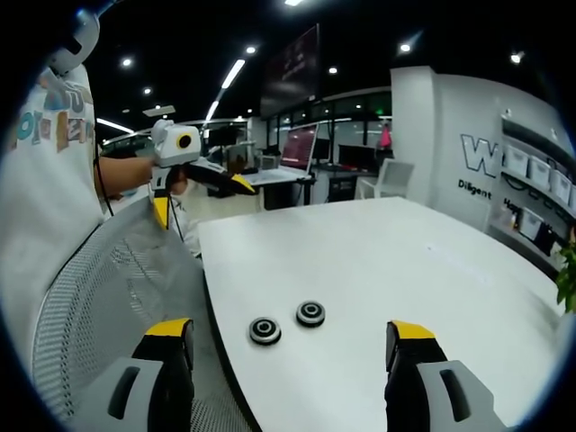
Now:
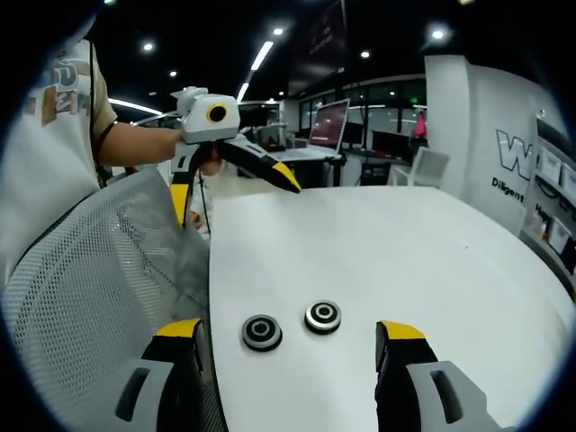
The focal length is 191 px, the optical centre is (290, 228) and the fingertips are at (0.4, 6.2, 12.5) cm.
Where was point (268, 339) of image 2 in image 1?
[271, 335]
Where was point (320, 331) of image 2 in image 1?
[310, 325]
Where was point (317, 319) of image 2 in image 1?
[306, 315]
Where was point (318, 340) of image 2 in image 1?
[309, 332]
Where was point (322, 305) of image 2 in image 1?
[309, 305]
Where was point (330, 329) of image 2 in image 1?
[317, 323]
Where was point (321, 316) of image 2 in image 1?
[309, 313]
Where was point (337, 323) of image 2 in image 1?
[322, 317]
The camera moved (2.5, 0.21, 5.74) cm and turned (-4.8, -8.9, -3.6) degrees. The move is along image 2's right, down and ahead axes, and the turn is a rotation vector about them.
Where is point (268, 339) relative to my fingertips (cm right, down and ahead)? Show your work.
Same point in image 1: (271, 335)
Lens distortion: large, but it has little effect on this depth
With the camera's turn undone = (271, 335) rotated by (4.8, 8.9, 3.6) degrees = (295, 314)
Disparity in x = 295 − 268 = 27 px
Pixels from centre = 295 − 290 = 5 px
Depth = (focal length × move right − pixels from centre × move ahead) / disparity = (191 × 2.5 − 5 × 5.74) / 27 = (477.5 − 28.7) / 27 = 448.8 / 27 = 16.6 cm
Right of the camera ≈ -2.2 cm
Down from the camera ≈ 11.1 cm
Offset = (right, down, depth) − fingertips = (-2.2, 11.1, 16.6) − (0.4, 6.2, 12.5) = (-2.6, 4.9, 4.1) cm
Between the fingers? no
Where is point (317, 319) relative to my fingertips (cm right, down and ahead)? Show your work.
Same point in image 1: (306, 315)
Lens distortion: small
With the camera's turn undone = (306, 315) rotated by (4.8, 8.9, 3.6) degrees = (330, 300)
Disparity in y = 300 − 319 = -19 px
Pixels from centre = 300 − 228 = 72 px
Depth = (focal length × move down − pixels from centre × move ahead) / disparity = (191 × 0.21 − 72 × 5.74) / (-19) = (40.11 − 413.28) / (-19) = -373.17 / (-19) = 19.6 cm
Right of the camera ≈ 3.0 cm
Down from the camera ≈ 10.4 cm
Offset = (right, down, depth) − fingertips = (3.0, 10.4, 19.6) − (0.4, 6.2, 12.5) = (2.6, 4.2, 7.1) cm
Between the fingers? no
